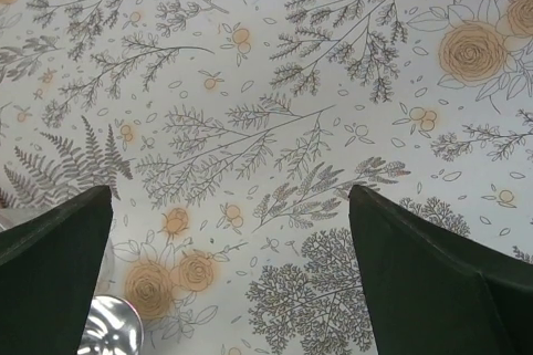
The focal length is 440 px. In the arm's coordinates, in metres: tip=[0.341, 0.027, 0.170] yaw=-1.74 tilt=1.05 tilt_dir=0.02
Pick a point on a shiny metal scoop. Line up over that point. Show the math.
Shiny metal scoop: pixel (113, 335)
Going straight down, the gripper lands at: (302, 200)
Gap right in the image ≈ -0.143 m
Gap up in the image ≈ -0.101 m
Image right, in the arm's axes = (cos(yaw), sin(yaw)) = (cos(-1.74), sin(-1.74)) = (-0.168, -0.986)
Image up, in the arm's axes = (-sin(yaw), cos(yaw)) = (0.986, -0.168)
Move = gap right · image right + gap up · image up = -0.143 · (-0.168, -0.986) + (-0.101) · (0.986, -0.168) = (-0.076, 0.158) m
Target = tip + move = (0.341, 0.027) + (-0.076, 0.158) = (0.265, 0.185) m
Distance to move = √((-0.076)² + 0.158²) = 0.175 m
Lined up before moving (within 0.02 m)? 0.175 ≥ 0.02, so no
